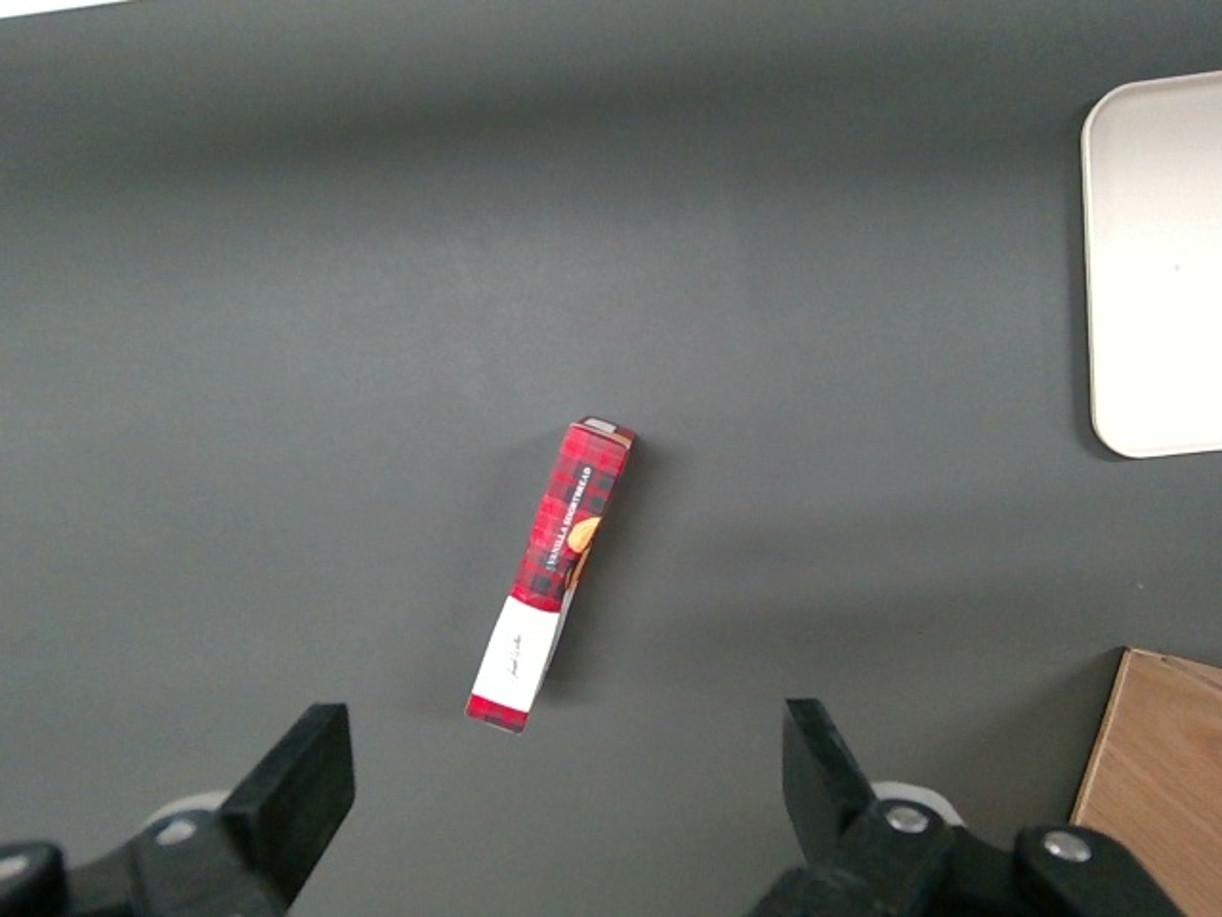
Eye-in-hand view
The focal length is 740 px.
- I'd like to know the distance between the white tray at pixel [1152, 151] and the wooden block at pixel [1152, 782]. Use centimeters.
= 43.7
